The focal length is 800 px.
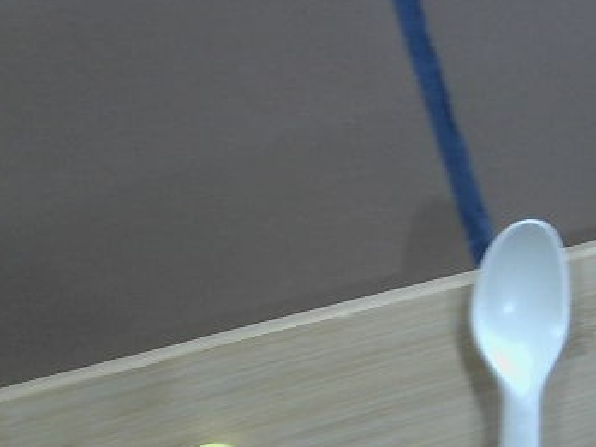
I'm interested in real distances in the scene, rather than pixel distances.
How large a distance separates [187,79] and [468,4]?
0.10 meters

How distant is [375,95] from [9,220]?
0.13 m

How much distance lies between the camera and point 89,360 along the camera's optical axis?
0.27 metres

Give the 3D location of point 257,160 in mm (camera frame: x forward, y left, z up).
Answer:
(273, 14, 22)

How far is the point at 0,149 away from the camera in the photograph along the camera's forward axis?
0.27 metres

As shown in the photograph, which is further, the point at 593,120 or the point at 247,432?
the point at 593,120

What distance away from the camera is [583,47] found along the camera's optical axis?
0.28m

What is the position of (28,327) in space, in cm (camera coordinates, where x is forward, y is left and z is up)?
(26.9, 8.8, -3.4)

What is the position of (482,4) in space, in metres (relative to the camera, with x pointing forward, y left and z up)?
(0.277, -0.065, 0.078)

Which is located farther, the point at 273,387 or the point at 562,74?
the point at 562,74

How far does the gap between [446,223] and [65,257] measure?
0.422 ft

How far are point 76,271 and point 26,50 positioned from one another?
7.4 cm

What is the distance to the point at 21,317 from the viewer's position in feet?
0.88

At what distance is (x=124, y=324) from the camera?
0.888ft

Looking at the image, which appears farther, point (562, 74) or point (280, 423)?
point (562, 74)

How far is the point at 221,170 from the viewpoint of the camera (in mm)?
272

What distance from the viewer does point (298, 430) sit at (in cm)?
25.9

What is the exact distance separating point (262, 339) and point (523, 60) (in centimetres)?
13.4

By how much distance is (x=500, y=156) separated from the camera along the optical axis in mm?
278

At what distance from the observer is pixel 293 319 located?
262 mm

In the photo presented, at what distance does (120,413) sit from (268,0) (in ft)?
0.47
